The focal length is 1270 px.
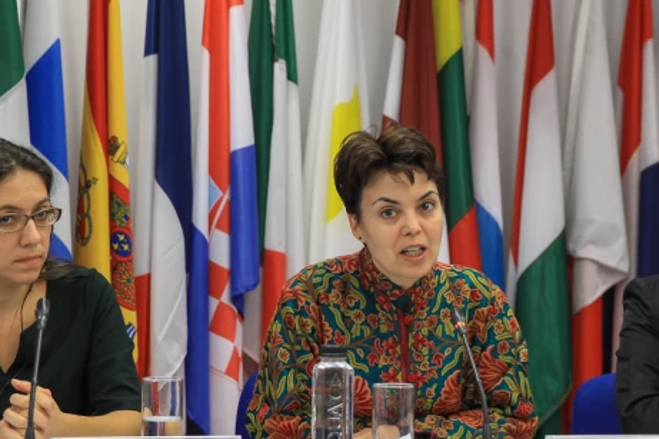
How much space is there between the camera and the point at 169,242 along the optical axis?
12.1ft

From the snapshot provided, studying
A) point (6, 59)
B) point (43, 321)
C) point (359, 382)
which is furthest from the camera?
point (6, 59)

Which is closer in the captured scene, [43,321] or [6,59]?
[43,321]

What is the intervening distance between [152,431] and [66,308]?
698mm

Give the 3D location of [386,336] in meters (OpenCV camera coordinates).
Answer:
(0.11, 0.24, 2.55)

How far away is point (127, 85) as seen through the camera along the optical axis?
12.8 ft

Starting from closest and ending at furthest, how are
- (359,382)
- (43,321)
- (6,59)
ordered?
(43,321), (359,382), (6,59)

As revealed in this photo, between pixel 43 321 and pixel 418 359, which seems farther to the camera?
pixel 418 359

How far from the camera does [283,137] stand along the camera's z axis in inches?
152

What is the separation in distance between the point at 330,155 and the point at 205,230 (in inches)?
18.3

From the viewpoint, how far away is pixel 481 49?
4.11 metres

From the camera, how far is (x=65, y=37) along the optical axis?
3.80 metres

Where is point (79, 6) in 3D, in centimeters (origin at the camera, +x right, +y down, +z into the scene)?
(-74, -63, 383)

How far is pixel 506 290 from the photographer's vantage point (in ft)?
13.6

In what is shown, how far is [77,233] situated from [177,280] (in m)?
0.31

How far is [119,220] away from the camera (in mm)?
3663

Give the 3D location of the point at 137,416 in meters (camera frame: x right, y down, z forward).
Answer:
(-0.38, 0.40, 2.56)

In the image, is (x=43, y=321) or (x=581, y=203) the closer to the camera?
(x=43, y=321)

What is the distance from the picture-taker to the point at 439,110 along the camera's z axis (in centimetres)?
404

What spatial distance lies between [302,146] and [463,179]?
1.71 feet

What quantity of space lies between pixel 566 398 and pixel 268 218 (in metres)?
1.13

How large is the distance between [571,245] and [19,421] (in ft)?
7.70

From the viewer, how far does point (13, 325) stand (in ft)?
8.66
